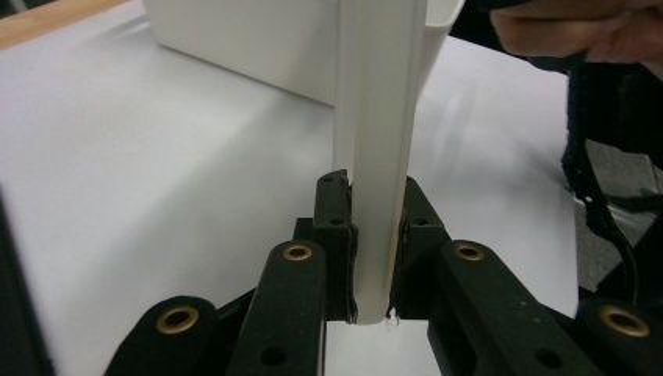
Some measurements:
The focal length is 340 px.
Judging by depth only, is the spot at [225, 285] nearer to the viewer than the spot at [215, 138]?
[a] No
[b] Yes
b
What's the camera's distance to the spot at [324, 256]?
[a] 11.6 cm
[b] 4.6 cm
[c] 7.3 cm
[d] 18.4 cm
c
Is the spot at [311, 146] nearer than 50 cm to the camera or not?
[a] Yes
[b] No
a
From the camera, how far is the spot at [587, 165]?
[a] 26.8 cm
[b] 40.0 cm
a
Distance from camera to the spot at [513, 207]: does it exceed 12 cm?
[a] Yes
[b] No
a
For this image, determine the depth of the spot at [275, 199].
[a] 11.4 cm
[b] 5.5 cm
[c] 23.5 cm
c
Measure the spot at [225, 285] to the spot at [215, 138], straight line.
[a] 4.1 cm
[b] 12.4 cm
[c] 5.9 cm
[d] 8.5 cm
b
